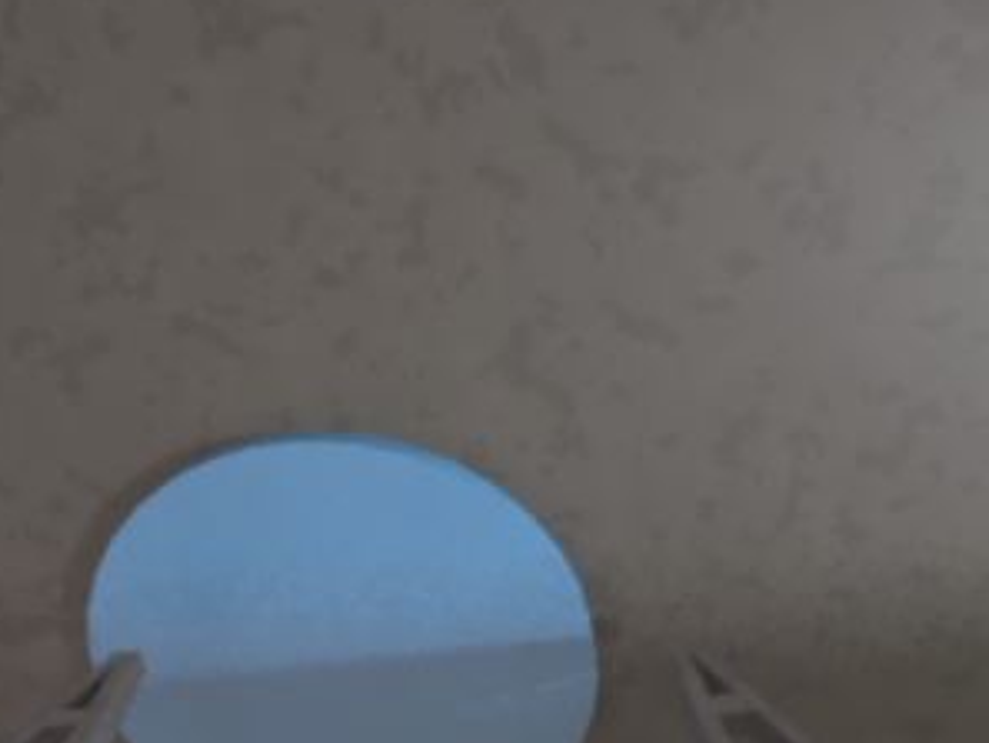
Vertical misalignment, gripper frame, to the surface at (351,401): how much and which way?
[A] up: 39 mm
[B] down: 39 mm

A

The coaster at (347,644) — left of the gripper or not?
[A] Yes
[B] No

A

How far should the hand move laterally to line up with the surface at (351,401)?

Left: 8 mm

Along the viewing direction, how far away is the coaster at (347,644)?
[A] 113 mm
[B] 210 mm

A

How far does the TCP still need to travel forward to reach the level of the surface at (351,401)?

14 mm

